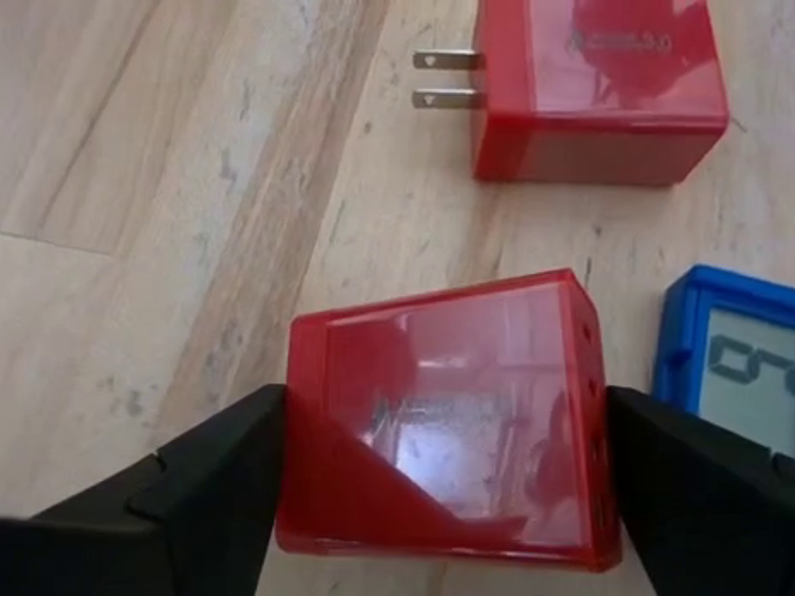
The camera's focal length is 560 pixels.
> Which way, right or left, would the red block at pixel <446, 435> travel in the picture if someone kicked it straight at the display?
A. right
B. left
A
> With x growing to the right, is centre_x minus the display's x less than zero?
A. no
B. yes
B
